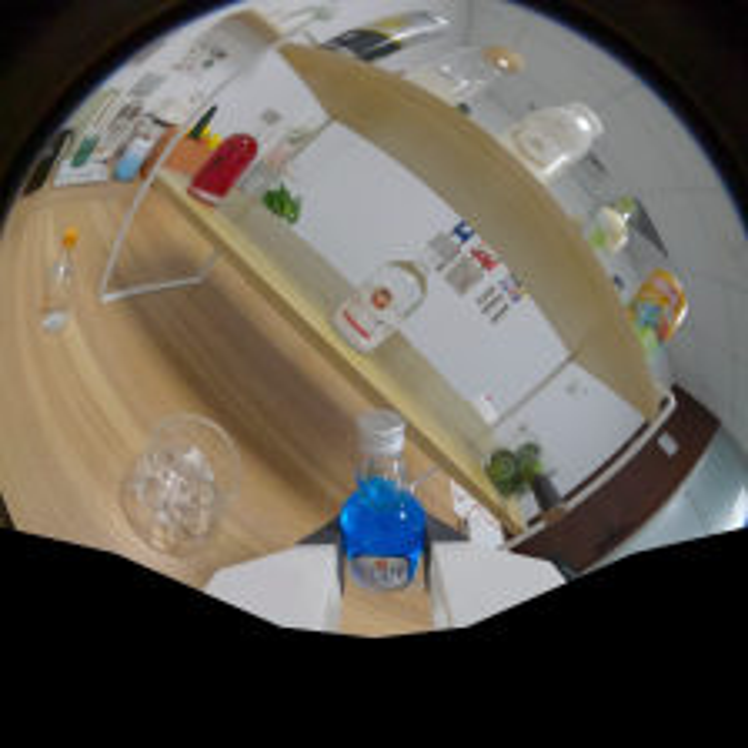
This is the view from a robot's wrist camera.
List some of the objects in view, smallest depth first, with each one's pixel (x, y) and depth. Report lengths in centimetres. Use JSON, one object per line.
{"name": "glass with ice cubes", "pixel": [175, 492], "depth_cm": 12.3}
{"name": "red bottle", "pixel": [235, 155], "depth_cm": 15.8}
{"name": "wooden shelf", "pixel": [439, 145], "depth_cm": 16.8}
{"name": "clear glass bottle", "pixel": [395, 288], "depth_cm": 17.9}
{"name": "wooden shelf", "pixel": [258, 245], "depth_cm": 20.5}

